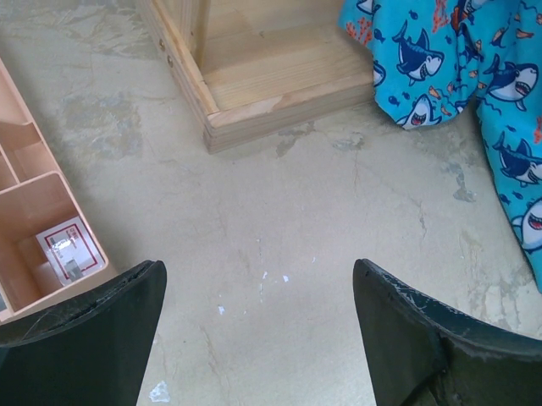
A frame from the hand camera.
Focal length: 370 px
### How far from the camera would you say the point at (x=280, y=359) is?
around 339 mm

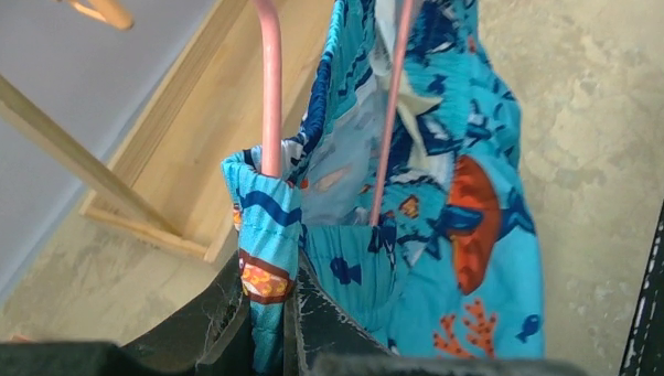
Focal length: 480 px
### How far from the camera would you say the point at (x=177, y=319) is?
around 88 mm

